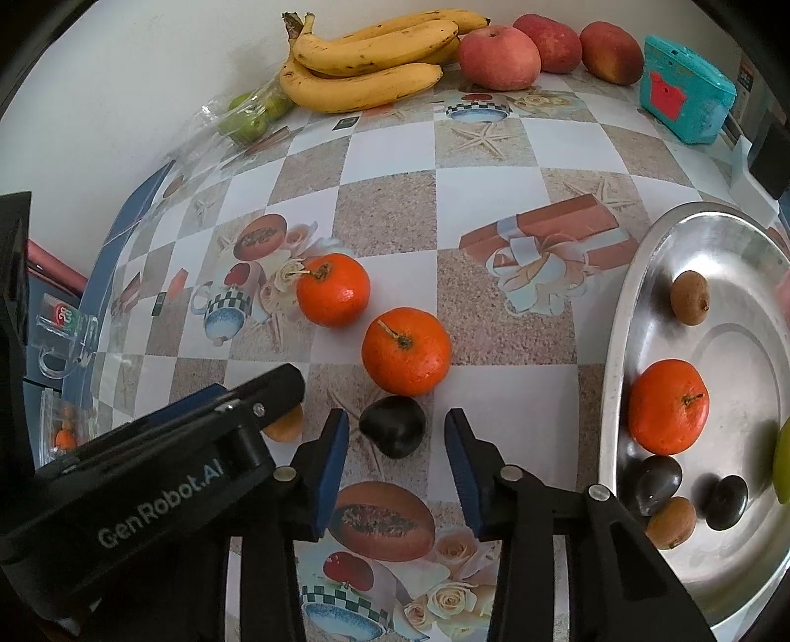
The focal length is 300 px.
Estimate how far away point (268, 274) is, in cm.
18.5
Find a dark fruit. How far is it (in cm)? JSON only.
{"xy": [393, 422], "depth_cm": 11.5}
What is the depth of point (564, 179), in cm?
14.3
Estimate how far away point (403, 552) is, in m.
0.113
